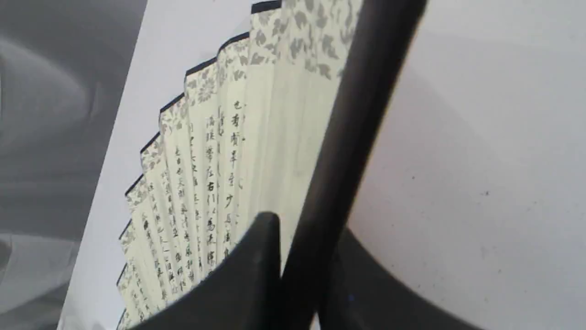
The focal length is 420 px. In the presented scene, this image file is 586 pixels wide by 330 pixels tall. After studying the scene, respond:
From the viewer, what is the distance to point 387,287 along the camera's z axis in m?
0.08

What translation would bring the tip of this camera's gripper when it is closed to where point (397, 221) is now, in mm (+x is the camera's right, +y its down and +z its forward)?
(43, 5, 59)

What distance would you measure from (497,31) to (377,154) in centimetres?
6.8

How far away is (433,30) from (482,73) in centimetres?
2.5

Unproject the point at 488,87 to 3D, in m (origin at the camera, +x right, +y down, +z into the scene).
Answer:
(0.067, -0.019, 0.148)

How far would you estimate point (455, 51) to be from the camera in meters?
0.15

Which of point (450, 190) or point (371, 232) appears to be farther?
point (371, 232)

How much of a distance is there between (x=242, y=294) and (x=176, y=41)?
11.54 inches

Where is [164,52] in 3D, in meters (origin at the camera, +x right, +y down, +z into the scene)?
(-0.111, -0.074, 0.350)

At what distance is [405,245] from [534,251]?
0.165 ft

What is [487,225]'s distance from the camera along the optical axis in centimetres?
15.4

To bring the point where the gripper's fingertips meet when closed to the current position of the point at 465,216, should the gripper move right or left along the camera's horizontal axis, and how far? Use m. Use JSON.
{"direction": "right", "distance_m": 0.064}

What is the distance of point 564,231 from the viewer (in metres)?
0.14

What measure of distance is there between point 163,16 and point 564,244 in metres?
0.32

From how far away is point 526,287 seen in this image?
14.6 cm

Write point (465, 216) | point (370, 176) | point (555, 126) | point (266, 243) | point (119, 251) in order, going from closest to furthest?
point (266, 243) → point (555, 126) → point (465, 216) → point (370, 176) → point (119, 251)

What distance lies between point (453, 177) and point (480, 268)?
0.114 ft

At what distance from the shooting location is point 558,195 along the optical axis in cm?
13.6

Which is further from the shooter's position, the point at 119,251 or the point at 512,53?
the point at 119,251

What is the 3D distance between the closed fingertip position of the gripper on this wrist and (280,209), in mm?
115

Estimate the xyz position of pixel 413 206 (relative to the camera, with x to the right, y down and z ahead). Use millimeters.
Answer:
(48, 27, 174)

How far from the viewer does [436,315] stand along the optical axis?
0.07 m

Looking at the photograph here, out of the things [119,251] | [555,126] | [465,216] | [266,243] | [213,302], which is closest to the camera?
[213,302]

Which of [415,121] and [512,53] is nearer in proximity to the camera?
[512,53]

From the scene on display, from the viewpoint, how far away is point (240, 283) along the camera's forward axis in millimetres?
77

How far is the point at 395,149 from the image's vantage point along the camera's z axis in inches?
6.99

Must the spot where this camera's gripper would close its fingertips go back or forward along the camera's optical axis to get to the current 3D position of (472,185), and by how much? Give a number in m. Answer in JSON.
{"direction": "forward", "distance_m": 0.035}
